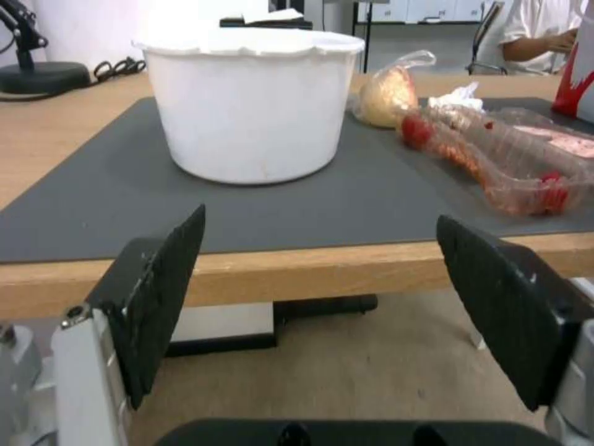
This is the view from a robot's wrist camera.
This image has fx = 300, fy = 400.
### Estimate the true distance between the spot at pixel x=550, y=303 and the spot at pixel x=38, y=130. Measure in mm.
546 millimeters or so.

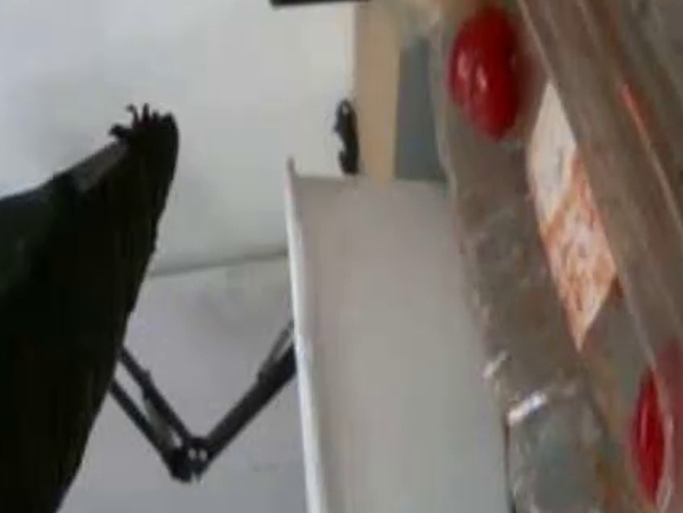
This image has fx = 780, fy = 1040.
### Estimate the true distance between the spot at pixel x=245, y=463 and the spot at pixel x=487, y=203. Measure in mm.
1035 millimeters or so.

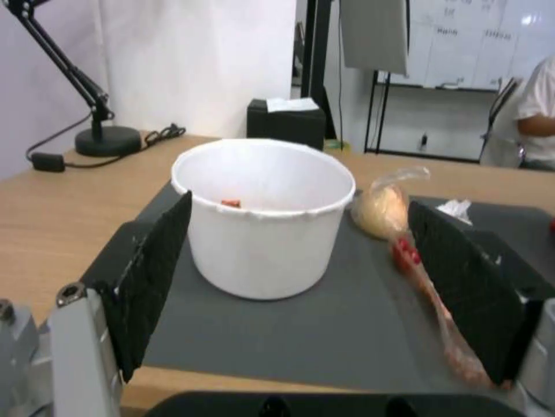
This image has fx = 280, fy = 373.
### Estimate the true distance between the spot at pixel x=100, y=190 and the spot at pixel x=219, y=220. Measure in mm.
367 millimeters or so.

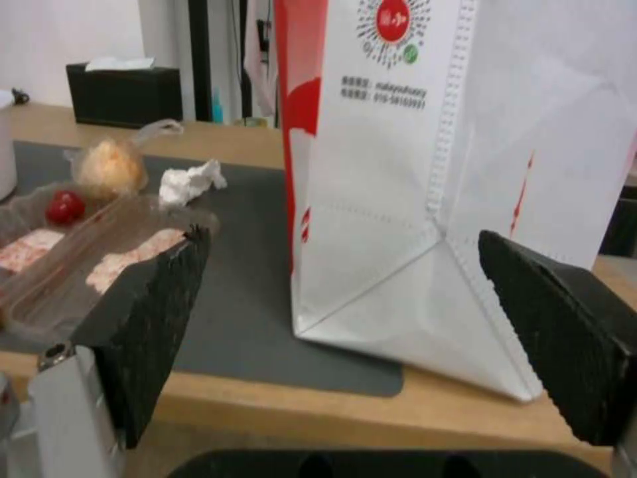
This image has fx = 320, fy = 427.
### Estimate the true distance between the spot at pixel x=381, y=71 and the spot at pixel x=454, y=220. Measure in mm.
91 millimeters or so.

